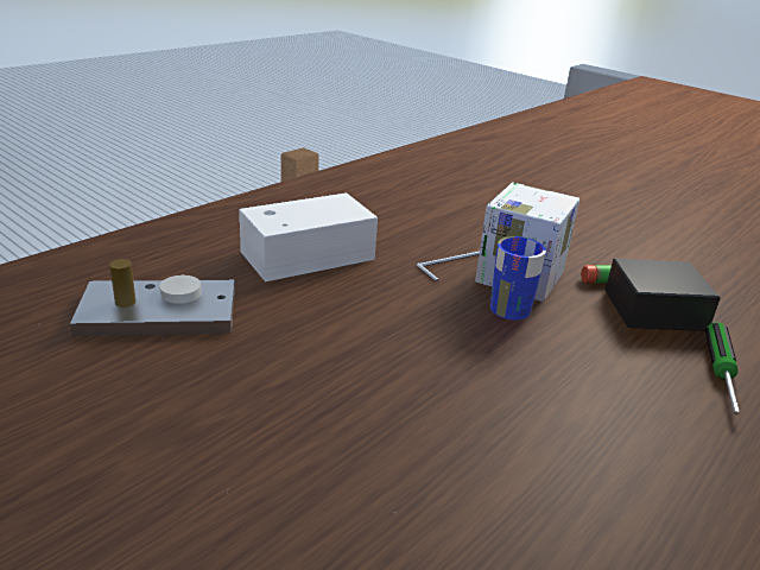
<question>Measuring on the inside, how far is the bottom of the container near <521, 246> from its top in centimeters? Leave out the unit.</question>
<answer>5.3</answer>
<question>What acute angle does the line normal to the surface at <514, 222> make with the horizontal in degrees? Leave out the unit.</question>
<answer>0</answer>
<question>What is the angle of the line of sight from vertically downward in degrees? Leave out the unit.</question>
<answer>61</answer>
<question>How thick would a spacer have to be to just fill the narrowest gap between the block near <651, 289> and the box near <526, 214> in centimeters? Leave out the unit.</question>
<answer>4.0</answer>
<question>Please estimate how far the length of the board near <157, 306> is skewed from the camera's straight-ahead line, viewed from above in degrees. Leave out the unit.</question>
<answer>80</answer>
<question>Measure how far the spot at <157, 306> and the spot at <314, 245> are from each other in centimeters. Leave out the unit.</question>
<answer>14.2</answer>
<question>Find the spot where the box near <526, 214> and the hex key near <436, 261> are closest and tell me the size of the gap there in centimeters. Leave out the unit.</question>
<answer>0.6</answer>
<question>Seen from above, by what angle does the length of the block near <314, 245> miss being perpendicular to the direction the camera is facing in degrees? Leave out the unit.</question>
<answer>29</answer>
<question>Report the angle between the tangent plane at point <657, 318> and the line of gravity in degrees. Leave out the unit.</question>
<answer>0</answer>
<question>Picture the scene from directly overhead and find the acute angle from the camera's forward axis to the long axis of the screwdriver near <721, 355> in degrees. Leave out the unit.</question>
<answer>14</answer>
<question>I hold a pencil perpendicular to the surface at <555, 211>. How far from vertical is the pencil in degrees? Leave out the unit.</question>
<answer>0</answer>
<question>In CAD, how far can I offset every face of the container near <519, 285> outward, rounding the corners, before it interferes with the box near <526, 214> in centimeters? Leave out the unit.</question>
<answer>0.8</answer>
